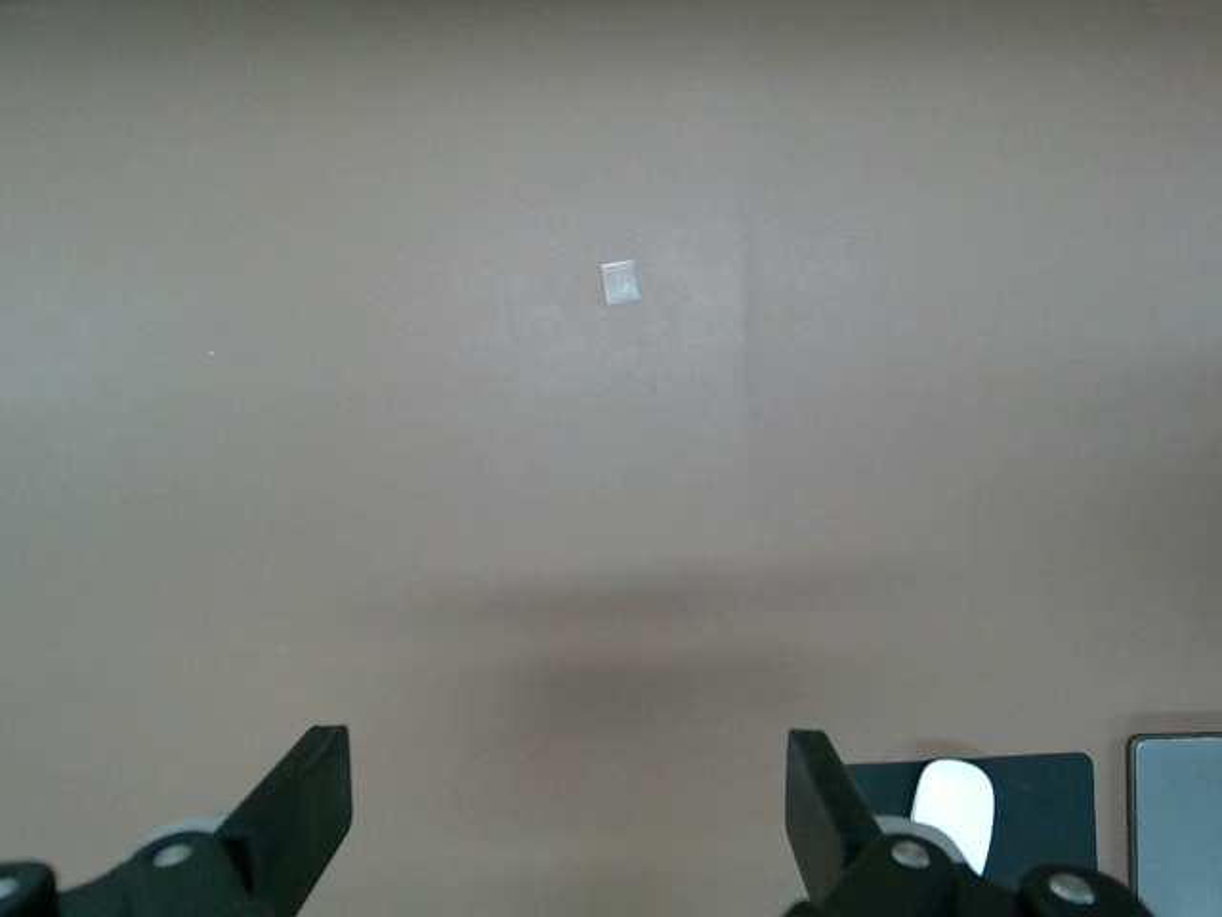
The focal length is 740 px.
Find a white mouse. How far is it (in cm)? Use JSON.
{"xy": [951, 801], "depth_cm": 55.5}
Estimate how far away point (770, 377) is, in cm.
55.3
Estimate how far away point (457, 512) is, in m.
0.57
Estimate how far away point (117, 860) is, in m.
0.61
